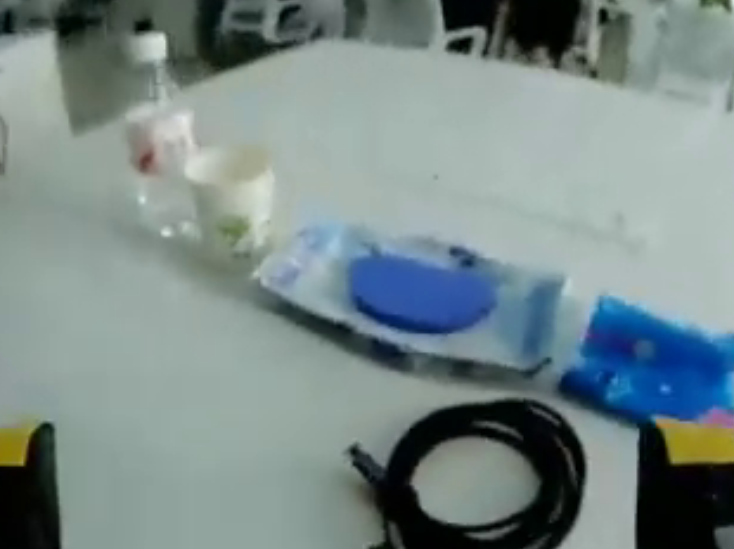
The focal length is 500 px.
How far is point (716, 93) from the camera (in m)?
1.616
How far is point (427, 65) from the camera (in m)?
0.953
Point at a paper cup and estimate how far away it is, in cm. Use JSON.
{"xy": [230, 178], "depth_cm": 38.7}
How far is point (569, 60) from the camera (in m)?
2.440
